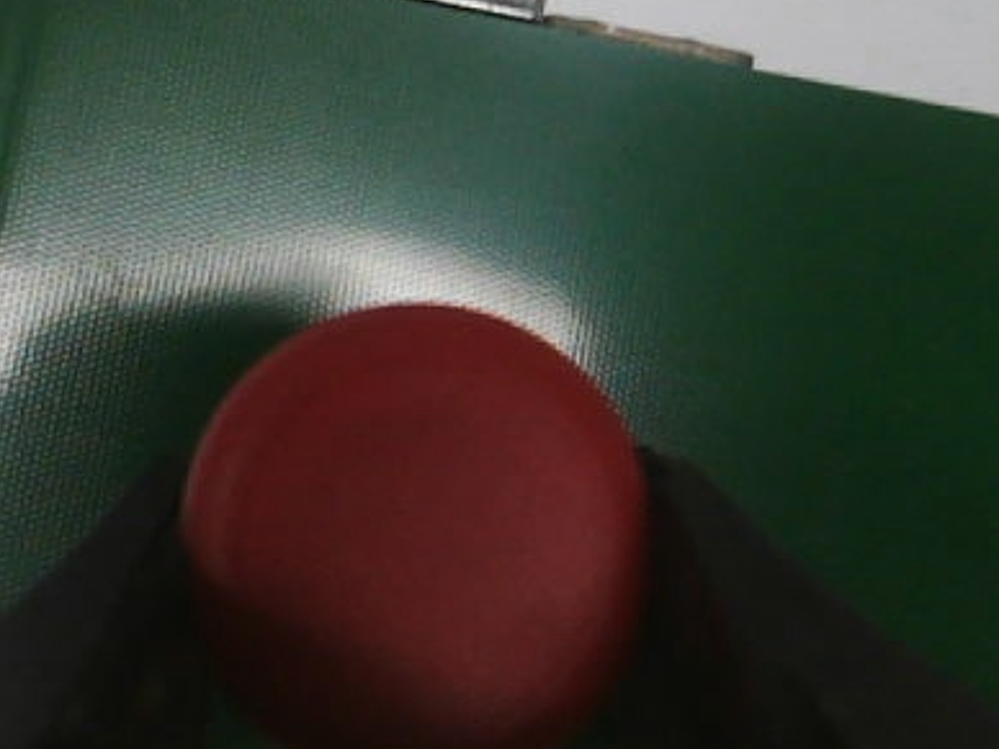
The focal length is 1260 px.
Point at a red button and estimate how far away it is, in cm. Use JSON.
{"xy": [415, 503], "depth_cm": 9.5}
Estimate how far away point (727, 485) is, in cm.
18.1
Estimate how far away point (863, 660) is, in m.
0.079
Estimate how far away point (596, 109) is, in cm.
18.4
